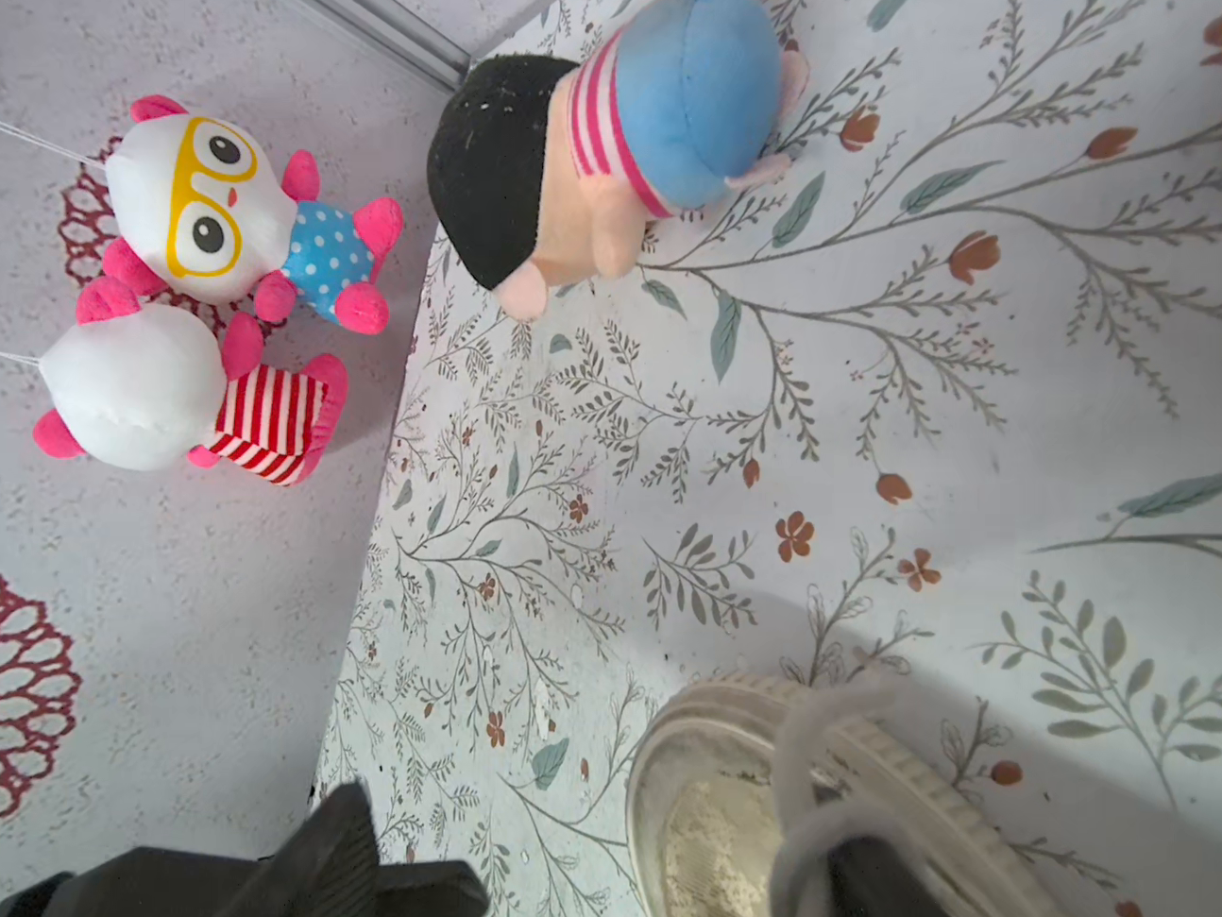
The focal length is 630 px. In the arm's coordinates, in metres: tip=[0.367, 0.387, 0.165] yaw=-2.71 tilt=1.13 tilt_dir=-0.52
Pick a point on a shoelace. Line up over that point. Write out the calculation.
Shoelace: pixel (803, 854)
Spot straight below the gripper: (977, 783)
Error right in the image ≈ 0.021 m, after correcting for the viewing angle (in raw pixels, the point is left of the landing spot)
Error up in the image ≈ -0.003 m
Image right, in the arm's axes = (cos(yaw), sin(yaw)) = (cos(-2.71), sin(-2.71)) = (-0.908, -0.418)
Image up, in the arm's axes = (-sin(yaw), cos(yaw)) = (0.418, -0.908)
Move = error right × image right + error up × image up = 0.021 × (-0.908, -0.418) + (-0.003) × (0.418, -0.908) = (-0.020, -0.006) m
New position = tip + move = (0.367, 0.387) + (-0.020, -0.006) = (0.347, 0.381) m
Distance to move = √((-0.020)² + (-0.006)²) = 0.021 m
Lined up already (within 0.02 m)? 0.021 ≥ 0.02, so no
